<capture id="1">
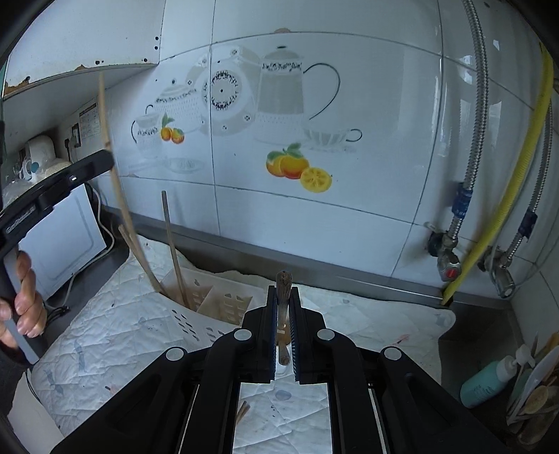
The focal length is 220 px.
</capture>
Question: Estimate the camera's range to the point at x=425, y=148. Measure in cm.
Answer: By my estimate, the point at x=425, y=148 is 22.8 cm from the camera.

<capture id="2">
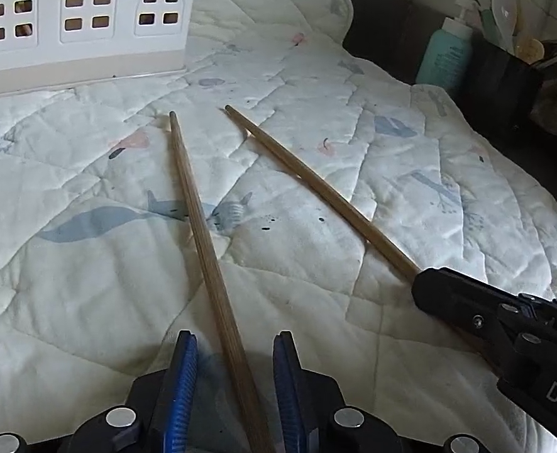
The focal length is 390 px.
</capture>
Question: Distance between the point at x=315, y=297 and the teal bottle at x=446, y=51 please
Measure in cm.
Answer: Between the point at x=315, y=297 and the teal bottle at x=446, y=51, the distance is 48.3 cm.

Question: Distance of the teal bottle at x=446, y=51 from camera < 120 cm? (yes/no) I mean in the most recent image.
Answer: Yes.

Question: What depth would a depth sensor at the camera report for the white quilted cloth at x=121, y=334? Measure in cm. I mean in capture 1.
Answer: The distance from the camera to the white quilted cloth at x=121, y=334 is 31.5 cm.

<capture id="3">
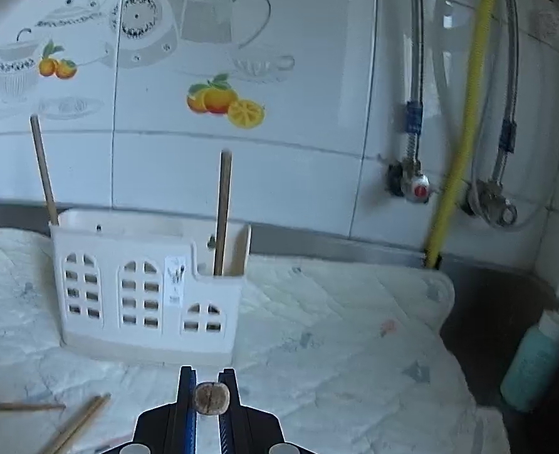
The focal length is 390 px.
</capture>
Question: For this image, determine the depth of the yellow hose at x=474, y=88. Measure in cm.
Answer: The distance between the lens and the yellow hose at x=474, y=88 is 42.0 cm.

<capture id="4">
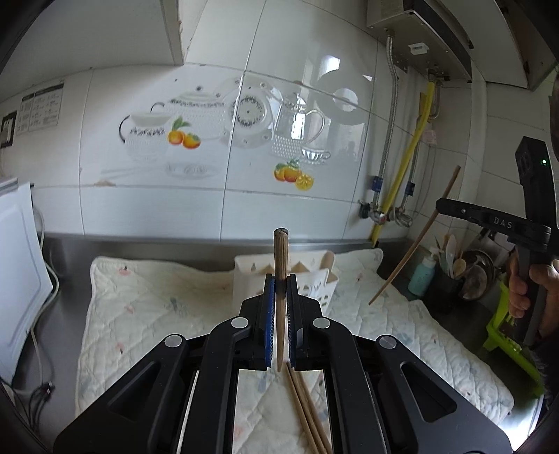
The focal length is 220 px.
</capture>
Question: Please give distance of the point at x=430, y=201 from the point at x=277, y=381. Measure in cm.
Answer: The straight-line distance between the point at x=430, y=201 and the point at x=277, y=381 is 72.1 cm.

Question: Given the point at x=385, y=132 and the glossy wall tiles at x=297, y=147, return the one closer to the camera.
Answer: Between the point at x=385, y=132 and the glossy wall tiles at x=297, y=147, the one that comes first in depth is the glossy wall tiles at x=297, y=147.

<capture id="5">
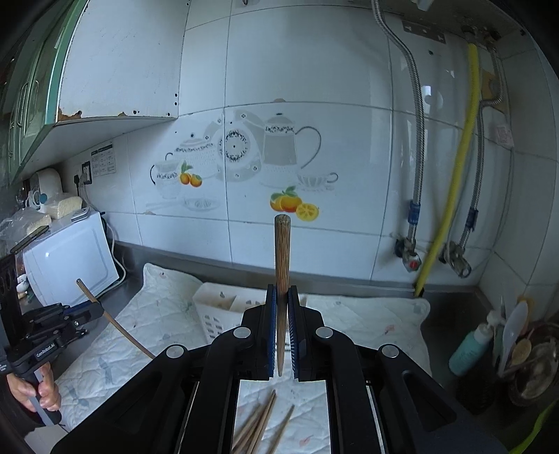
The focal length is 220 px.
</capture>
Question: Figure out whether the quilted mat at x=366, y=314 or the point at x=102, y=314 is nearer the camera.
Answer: In the depth comparison of the point at x=102, y=314 and the quilted mat at x=366, y=314, the closer one is the point at x=102, y=314.

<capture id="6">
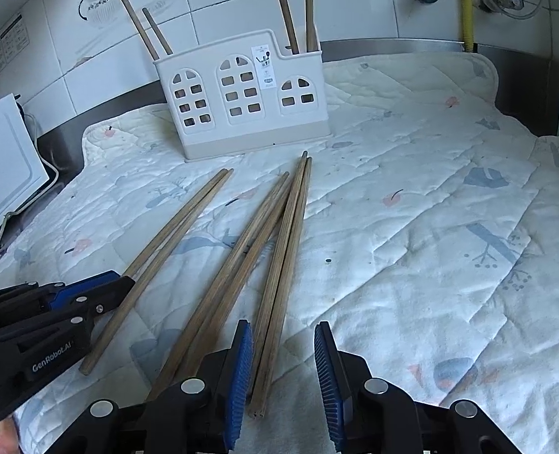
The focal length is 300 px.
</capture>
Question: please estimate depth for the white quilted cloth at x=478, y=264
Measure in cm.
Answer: Along the camera's viewing axis, the white quilted cloth at x=478, y=264 is 15.1 cm out.

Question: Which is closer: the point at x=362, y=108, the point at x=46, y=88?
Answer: The nearer to the camera, of the point at x=362, y=108 and the point at x=46, y=88, is the point at x=362, y=108.

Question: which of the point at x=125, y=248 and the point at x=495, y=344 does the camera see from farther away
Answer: From the camera's viewpoint, the farther of the point at x=125, y=248 and the point at x=495, y=344 is the point at x=125, y=248.

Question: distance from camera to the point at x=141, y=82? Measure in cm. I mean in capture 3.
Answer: The camera depth at the point at x=141, y=82 is 46.7 cm.

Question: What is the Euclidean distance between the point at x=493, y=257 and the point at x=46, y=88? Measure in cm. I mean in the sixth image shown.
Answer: Going straight from the point at x=493, y=257 to the point at x=46, y=88 covers 84.0 cm.

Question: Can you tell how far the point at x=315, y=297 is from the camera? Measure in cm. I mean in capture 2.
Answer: By my estimate, the point at x=315, y=297 is 15.6 cm from the camera.

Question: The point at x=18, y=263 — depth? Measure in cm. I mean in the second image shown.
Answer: The distance between the lens and the point at x=18, y=263 is 13.0 cm.

